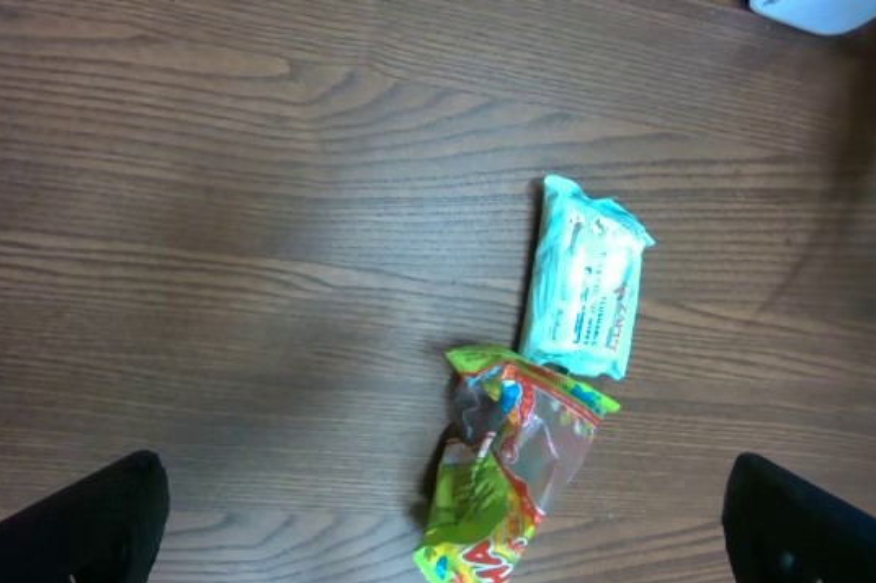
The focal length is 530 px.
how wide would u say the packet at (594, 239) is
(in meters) 0.069m
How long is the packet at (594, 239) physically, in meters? 0.113m
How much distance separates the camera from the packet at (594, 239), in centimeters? 33.6cm
